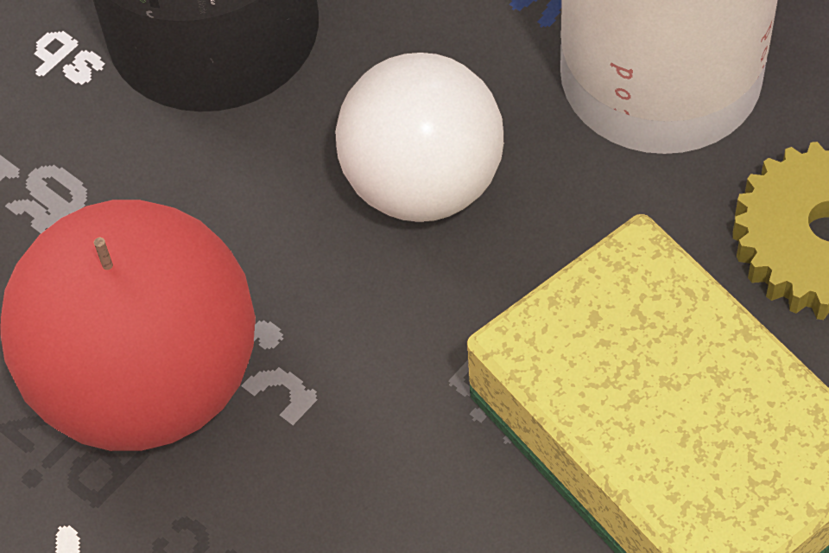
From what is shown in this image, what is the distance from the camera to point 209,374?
0.450 m

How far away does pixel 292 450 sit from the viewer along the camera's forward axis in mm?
479

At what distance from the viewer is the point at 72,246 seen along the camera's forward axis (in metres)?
0.448

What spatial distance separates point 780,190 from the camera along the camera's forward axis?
0.502m

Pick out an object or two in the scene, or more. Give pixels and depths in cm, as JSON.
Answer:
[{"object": "ball", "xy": [420, 136], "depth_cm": 47.8}]

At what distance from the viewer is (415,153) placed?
0.478 metres

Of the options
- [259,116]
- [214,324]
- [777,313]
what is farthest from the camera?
[259,116]

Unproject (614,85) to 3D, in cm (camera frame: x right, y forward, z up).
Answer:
(5.1, 50.0, 4.9)

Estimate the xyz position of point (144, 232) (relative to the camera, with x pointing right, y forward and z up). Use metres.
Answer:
(-0.062, 0.450, 0.010)

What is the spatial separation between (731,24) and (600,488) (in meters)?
0.120

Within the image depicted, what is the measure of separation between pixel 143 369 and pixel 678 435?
0.122 meters

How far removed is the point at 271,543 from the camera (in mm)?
467

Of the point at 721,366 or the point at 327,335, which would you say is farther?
the point at 327,335

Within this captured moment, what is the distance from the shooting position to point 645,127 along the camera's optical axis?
510mm

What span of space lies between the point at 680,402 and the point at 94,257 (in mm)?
138

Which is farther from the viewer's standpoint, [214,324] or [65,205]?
[65,205]

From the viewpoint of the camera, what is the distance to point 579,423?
44.7 centimetres
